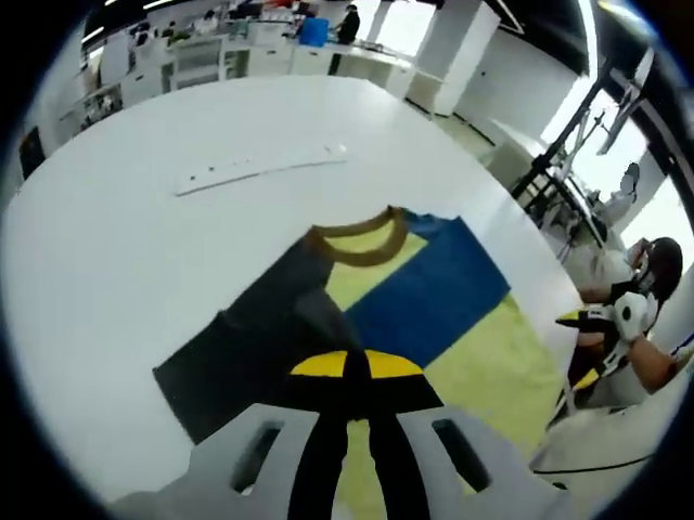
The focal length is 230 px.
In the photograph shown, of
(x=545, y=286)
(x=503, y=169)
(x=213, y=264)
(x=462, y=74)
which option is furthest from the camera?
(x=462, y=74)

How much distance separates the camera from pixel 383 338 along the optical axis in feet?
0.70

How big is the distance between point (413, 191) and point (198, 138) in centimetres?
41.9

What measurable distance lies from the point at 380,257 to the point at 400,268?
1.10 inches

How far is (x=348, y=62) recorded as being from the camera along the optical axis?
2351 millimetres

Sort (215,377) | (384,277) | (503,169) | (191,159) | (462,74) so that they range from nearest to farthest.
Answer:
(215,377) → (384,277) → (191,159) → (503,169) → (462,74)

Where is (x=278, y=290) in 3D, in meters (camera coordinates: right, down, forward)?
(-0.076, 0.034, 0.214)

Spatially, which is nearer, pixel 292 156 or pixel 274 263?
pixel 274 263

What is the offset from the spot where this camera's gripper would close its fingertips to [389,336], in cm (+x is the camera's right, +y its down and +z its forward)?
(3.6, 3.0, 9.3)

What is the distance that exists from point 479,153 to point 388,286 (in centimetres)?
361.2

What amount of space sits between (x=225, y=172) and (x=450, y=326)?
0.37 m

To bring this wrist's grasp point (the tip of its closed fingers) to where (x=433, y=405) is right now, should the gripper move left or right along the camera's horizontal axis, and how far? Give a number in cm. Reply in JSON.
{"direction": "right", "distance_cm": 2.9}

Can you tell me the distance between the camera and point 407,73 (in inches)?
83.34

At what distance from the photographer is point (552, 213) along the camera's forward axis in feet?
4.49

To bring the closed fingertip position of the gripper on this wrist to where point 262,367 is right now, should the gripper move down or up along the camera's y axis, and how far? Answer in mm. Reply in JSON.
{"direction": "down", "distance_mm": 47}

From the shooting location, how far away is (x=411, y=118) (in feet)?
2.03

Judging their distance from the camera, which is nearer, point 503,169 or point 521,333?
point 521,333

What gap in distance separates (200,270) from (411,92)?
4325mm

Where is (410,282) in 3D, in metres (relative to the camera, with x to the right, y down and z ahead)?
(0.063, 0.031, 0.262)

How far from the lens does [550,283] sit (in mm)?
374

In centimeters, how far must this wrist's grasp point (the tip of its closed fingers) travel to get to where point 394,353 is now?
10.4

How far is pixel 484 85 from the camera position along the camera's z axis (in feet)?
9.86

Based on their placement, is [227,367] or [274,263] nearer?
[227,367]

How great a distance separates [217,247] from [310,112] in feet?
1.37

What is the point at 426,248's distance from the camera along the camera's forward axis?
30.3cm

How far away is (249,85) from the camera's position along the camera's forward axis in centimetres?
52.6

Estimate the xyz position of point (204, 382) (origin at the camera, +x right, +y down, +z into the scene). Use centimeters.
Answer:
(-13.2, 11.1, 14.5)
